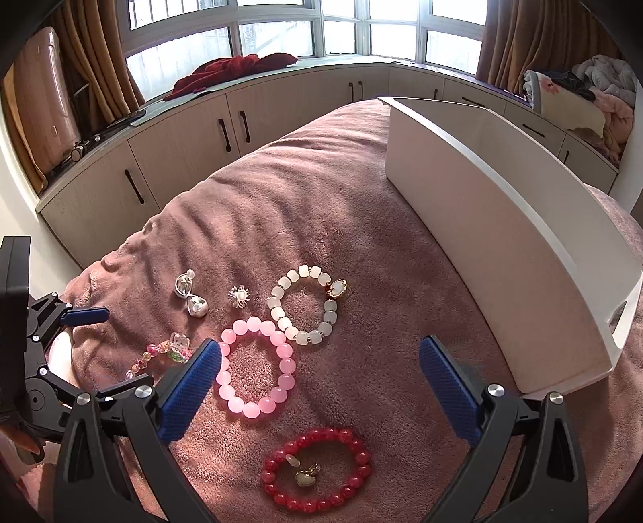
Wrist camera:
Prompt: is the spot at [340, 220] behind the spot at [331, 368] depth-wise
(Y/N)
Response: Y.

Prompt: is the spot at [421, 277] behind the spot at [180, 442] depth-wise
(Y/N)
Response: Y.

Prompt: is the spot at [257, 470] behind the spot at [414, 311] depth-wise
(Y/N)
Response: N.

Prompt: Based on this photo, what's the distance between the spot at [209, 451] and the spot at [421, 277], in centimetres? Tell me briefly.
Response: Around 21.8 centimeters, point to point.

